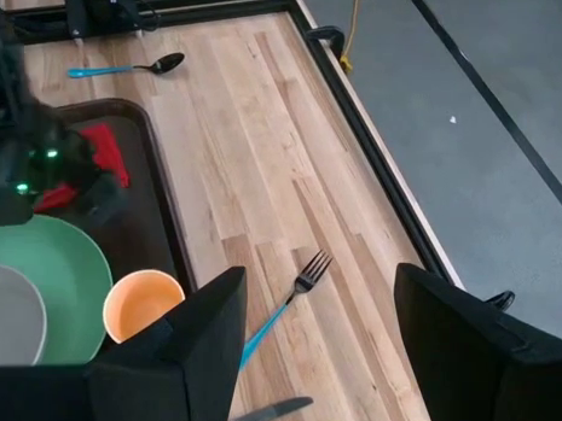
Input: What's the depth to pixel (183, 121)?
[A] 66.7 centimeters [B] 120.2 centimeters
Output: [A] 66.7 centimeters
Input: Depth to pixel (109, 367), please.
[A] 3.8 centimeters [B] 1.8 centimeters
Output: [A] 3.8 centimeters
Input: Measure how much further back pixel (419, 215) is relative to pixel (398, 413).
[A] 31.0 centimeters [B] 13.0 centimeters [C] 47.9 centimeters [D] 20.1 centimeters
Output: [B] 13.0 centimeters
